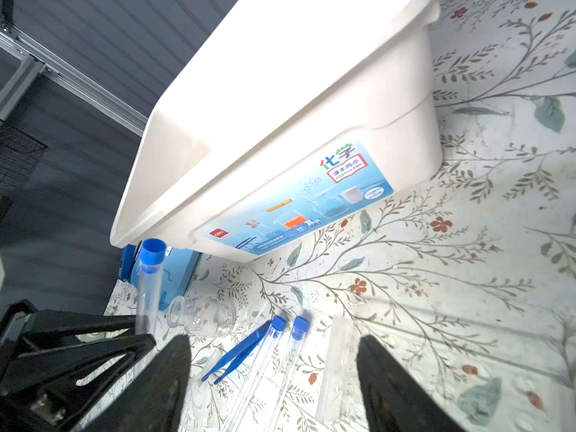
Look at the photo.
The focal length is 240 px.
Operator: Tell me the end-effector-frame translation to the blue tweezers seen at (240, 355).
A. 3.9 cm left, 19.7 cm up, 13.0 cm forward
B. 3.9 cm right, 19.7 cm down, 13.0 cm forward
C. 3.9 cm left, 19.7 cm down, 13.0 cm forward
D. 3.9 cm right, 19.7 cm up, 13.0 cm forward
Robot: C
